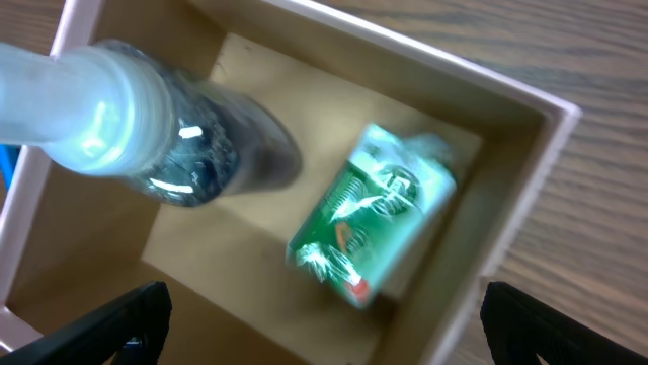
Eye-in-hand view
Between the surface at (324, 306) and the surface at (464, 110), the nearer to the camera turns out to be the surface at (464, 110).
Between the surface at (502, 204) and the surface at (295, 90), the nearer to the camera turns out to be the surface at (502, 204).
Between the surface at (317, 98) and the surface at (522, 205), the nearer to the camera turns out to be the surface at (522, 205).
The distance of the surface at (295, 90) from the surface at (324, 306) is about 14.6 cm.
The camera is separated from the surface at (133, 37) by 16.2 cm.
